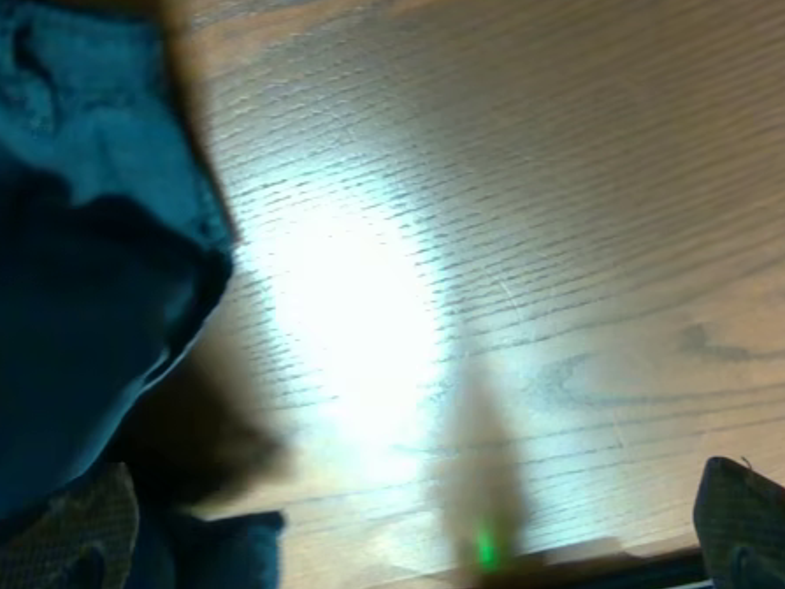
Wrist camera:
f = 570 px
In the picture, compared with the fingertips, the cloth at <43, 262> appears higher.
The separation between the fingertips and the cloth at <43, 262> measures 219 mm.
